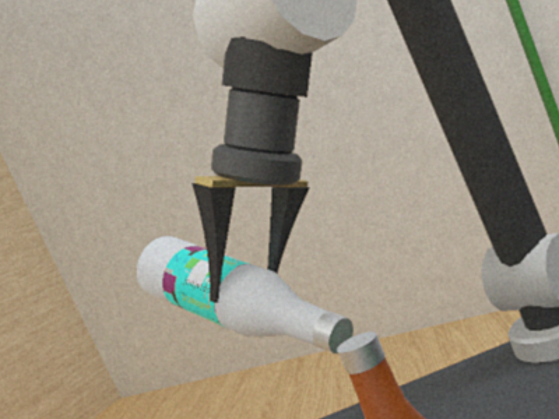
Operator: Using depth, how far is the spot at pixel (252, 52) from the bottle seen at (239, 295)?
Robot: 8 inches
Operator: nearer the camera? the spot at pixel (545, 391) or the spot at pixel (262, 275)
Robot: The spot at pixel (262, 275)
Operator: Distance of the spot at pixel (545, 391) relative to the spot at pixel (429, 0)?
Robot: 19 inches
Operator: I'm wondering how far the spot at pixel (167, 263) is from the spot at pixel (262, 275).
Robot: 4 inches
Operator: I need to know which is nearer the camera, the spot at pixel (533, 172) or the spot at pixel (167, 263).
Robot: The spot at pixel (167, 263)
